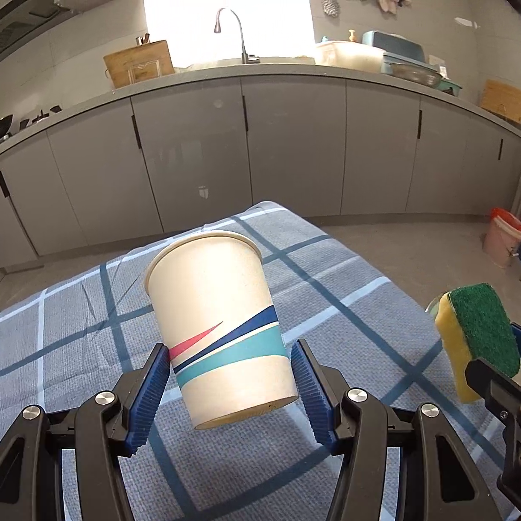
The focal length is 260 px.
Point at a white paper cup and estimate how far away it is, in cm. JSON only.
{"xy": [206, 284], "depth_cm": 12.0}
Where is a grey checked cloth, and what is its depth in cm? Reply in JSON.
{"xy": [248, 486], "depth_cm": 14.2}
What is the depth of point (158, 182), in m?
1.05
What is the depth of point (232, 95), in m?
0.82
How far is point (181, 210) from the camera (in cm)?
115.4
